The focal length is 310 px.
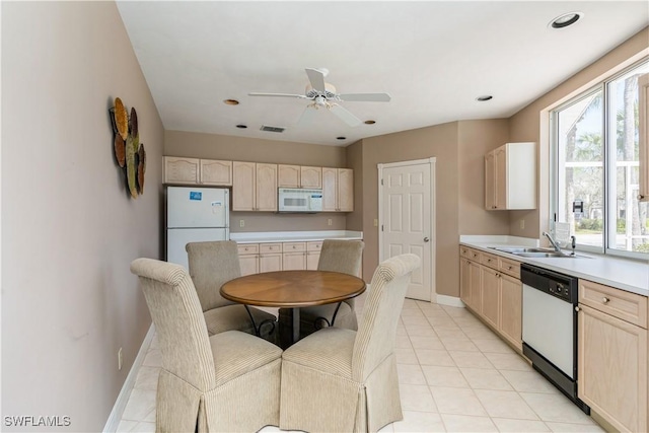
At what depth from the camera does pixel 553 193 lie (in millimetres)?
3361

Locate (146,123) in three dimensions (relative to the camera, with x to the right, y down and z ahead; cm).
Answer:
(-170, -89, 298)

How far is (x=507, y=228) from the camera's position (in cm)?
402

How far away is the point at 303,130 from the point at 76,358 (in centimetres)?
386

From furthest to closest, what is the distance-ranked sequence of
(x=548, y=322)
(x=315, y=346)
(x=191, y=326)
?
1. (x=548, y=322)
2. (x=315, y=346)
3. (x=191, y=326)

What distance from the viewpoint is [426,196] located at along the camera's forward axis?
436 cm

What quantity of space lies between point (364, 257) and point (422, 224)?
108cm

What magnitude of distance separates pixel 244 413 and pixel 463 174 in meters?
3.68

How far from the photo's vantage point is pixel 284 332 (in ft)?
8.53

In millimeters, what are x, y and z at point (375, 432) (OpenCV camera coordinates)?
(272, 1146, 1651)

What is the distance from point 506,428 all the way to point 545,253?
5.85 ft

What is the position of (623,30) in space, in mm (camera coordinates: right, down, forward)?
(2047, -1272, 2135)

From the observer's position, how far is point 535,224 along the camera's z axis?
11.2 ft

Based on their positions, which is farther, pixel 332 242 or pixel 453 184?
pixel 453 184

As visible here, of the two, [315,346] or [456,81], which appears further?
[456,81]

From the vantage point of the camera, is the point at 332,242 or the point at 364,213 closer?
the point at 332,242

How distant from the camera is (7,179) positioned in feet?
2.88

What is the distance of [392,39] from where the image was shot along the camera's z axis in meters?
2.21

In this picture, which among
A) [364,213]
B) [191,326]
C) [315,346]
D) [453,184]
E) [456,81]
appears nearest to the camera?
[191,326]

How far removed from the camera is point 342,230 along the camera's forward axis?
5.60 meters

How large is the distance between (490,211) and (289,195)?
9.36 ft

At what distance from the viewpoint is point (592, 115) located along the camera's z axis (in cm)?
285

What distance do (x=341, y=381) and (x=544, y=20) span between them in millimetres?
2531
